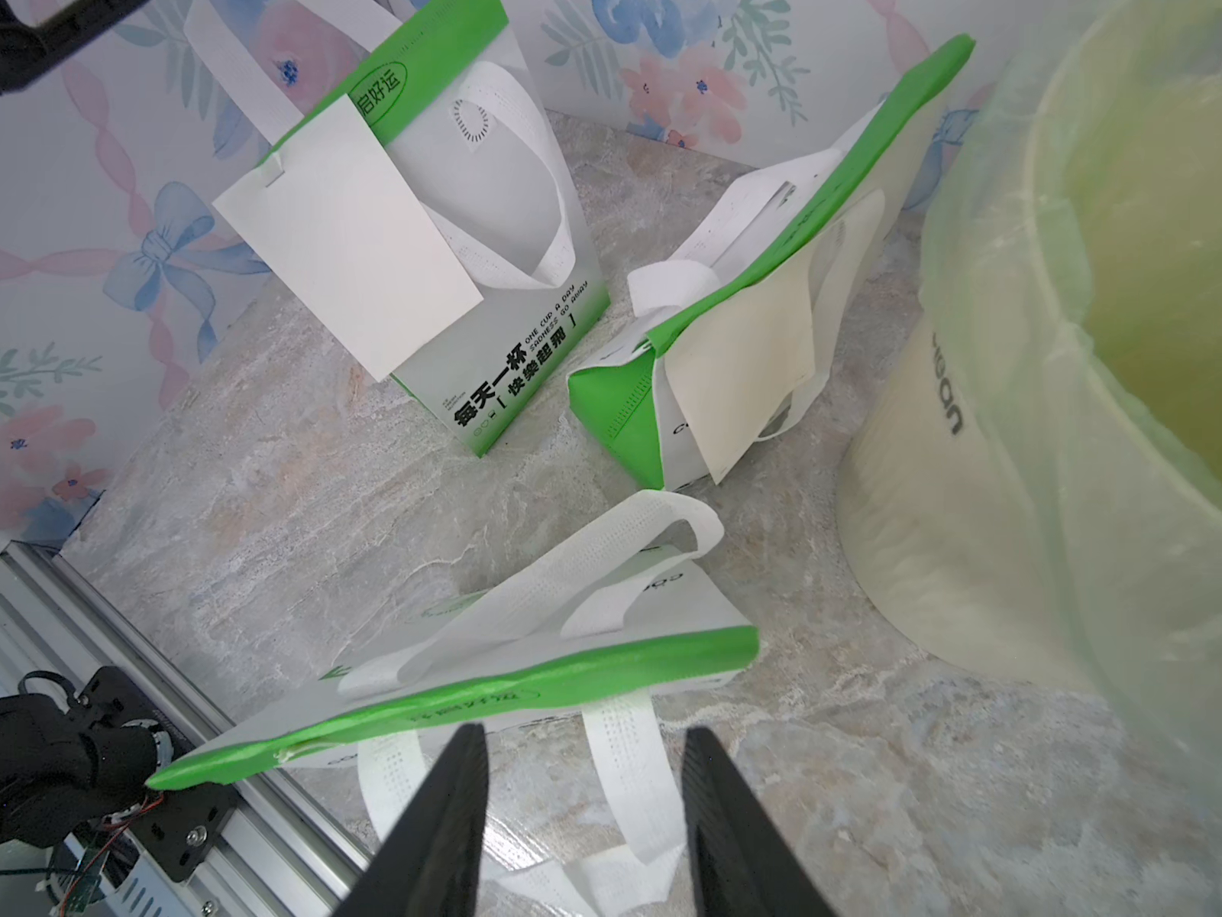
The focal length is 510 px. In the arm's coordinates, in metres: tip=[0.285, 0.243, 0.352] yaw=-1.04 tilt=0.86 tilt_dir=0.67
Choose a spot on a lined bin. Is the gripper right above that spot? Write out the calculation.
Lined bin: pixel (964, 516)
Spot straight below the gripper: (639, 721)
Gap right in the image ≈ 0.143 m
Gap up in the image ≈ 0.077 m
Image right, in the arm's axes = (cos(yaw), sin(yaw)) = (cos(-1.04), sin(-1.04)) = (0.506, -0.862)
Image up, in the arm's axes = (-sin(yaw), cos(yaw)) = (0.862, 0.506)
Move = gap right · image right + gap up · image up = 0.143 · (0.506, -0.862) + 0.077 · (0.862, 0.506) = (0.139, -0.084) m
New position = tip + move = (0.285, 0.243) + (0.139, -0.084) = (0.424, 0.159) m
Length of the move = √(0.139² + (-0.084)²) = 0.162 m
Lined up (within 0.02 m)? 0.162 ≥ 0.02, so no
